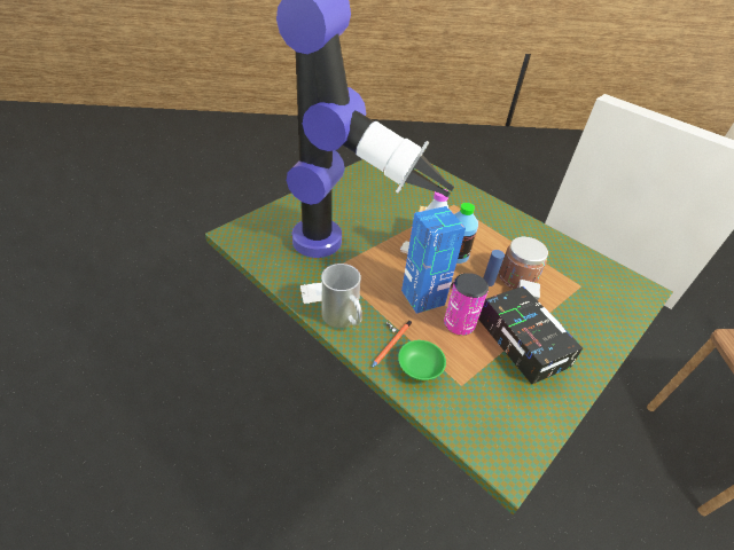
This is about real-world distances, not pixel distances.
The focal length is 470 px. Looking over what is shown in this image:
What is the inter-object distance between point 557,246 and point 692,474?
111.1 centimetres

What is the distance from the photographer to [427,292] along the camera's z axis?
960mm

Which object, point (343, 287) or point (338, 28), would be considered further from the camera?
point (343, 287)

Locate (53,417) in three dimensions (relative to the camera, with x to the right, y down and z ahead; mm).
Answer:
(-1103, 502, 1645)

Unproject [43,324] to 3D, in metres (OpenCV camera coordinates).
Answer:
(-1.335, 0.206, 1.927)

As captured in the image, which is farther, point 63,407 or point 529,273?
point 63,407

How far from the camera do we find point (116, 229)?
7.801 ft

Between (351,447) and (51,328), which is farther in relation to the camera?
(51,328)

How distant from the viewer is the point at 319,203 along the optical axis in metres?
1.021

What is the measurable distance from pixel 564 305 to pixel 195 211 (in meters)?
2.057

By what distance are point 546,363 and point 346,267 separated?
1.361ft

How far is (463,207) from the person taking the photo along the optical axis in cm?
104.0

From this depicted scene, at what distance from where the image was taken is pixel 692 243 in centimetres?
201.2

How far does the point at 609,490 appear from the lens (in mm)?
1583

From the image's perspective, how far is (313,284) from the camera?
3.408 ft

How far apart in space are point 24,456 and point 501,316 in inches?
63.48

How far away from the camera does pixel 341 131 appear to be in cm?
86.7
